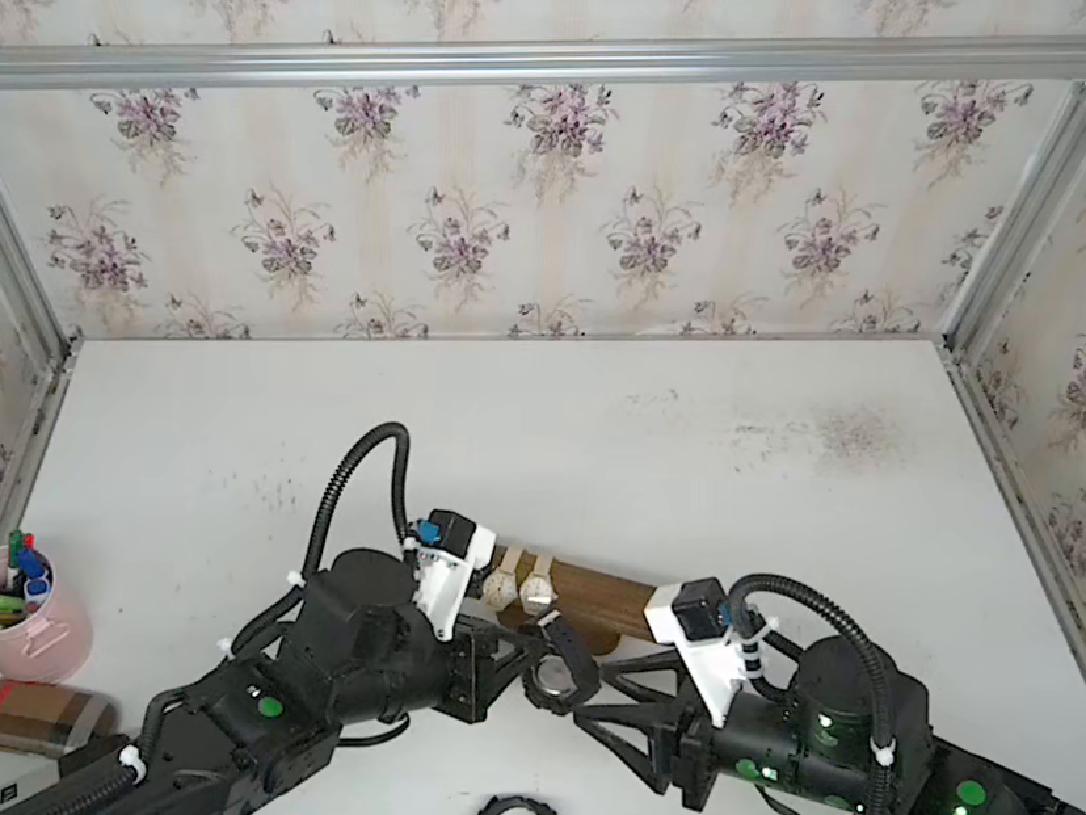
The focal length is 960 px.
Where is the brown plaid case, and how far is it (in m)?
(20, 715), 0.866 m
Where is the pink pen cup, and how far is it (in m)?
(9, 599), 0.842 m
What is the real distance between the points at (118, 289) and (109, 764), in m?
0.798
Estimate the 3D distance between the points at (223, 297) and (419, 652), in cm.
68.2
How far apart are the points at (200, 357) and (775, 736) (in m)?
0.877
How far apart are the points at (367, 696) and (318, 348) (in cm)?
67.3
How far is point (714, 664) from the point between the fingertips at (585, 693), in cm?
11.6
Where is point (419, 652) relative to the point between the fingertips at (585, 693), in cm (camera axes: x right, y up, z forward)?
-12.0, 3.6, -2.6
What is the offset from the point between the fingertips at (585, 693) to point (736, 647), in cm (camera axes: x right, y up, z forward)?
8.8, 5.2, -8.4
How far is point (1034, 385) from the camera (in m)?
1.138
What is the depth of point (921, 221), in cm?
114.2
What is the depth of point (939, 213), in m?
1.128
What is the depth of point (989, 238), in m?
1.157
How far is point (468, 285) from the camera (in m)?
1.201
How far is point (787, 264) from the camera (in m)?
1.186
